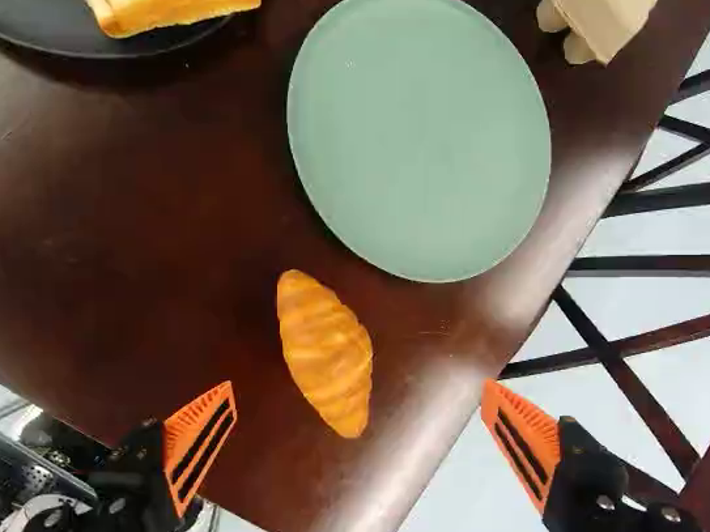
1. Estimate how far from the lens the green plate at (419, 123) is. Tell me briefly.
Its depth is about 280 mm.
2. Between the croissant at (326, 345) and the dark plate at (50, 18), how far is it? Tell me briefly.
Looks like 295 mm.
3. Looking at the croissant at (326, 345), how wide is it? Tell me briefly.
I'd put it at 64 mm.
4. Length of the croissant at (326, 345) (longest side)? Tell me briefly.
I'd guess 139 mm.
